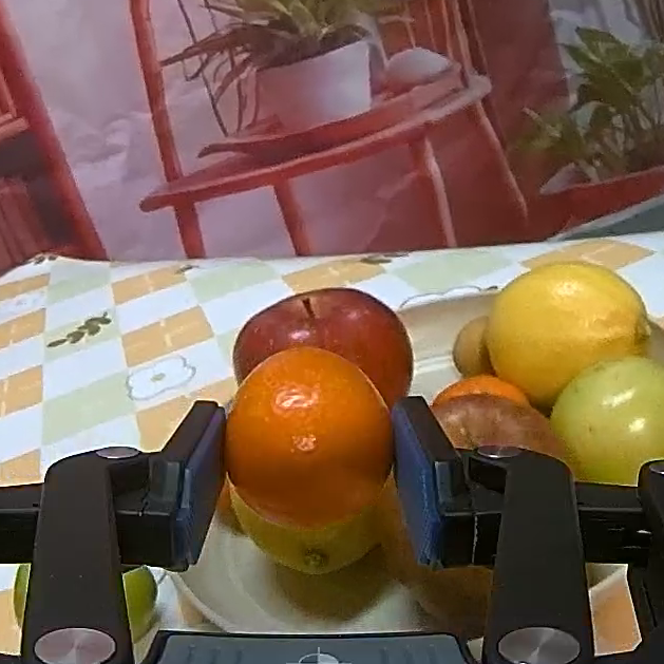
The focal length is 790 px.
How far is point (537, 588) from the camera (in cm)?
6.7
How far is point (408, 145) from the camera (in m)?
0.998
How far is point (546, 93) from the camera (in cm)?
102.6
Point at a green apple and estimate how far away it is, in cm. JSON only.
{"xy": [623, 416], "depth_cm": 21.7}
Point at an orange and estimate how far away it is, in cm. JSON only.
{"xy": [306, 444], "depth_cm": 13.6}
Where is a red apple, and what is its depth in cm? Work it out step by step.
Location: (354, 325)
Endpoints: (244, 325), (411, 354)
Size in the image = √((411 − 244)² + (354 − 325)²) = 169 px
Real size ≈ 6.6 cm
Depth = focal length × real size / size in the image = 790 × 6.6 / 169 = 30.9 cm
